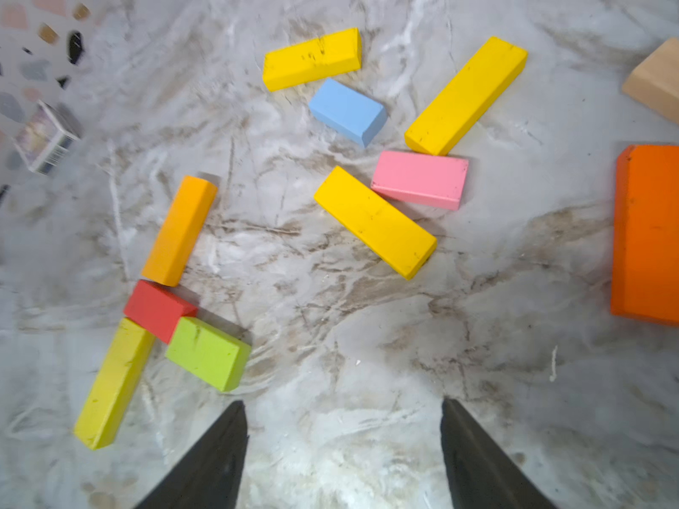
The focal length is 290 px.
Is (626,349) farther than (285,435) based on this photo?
No

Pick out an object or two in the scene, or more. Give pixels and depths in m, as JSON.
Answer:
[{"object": "loose blocks", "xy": [375, 222], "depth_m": 0.191}]

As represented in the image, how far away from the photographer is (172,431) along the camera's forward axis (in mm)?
220

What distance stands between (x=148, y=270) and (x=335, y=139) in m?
0.190

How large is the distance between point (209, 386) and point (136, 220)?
0.177 meters

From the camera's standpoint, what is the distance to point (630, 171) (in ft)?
0.499

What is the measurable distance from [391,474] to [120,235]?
1.024ft

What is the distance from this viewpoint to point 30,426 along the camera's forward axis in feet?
0.873

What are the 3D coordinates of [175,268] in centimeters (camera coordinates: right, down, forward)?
(-13.9, 1.1, 24.5)

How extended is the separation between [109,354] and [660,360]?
0.365 m

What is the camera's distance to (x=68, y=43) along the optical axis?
455mm

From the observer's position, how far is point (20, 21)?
1.341ft

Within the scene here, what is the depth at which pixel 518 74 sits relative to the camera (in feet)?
0.643

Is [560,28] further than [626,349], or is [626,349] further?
[560,28]

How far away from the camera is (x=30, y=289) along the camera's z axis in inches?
12.43

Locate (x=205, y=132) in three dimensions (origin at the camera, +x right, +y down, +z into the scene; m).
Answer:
(-0.135, -0.114, 0.289)

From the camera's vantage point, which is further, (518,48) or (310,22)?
(310,22)

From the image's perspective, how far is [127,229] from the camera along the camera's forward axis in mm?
290
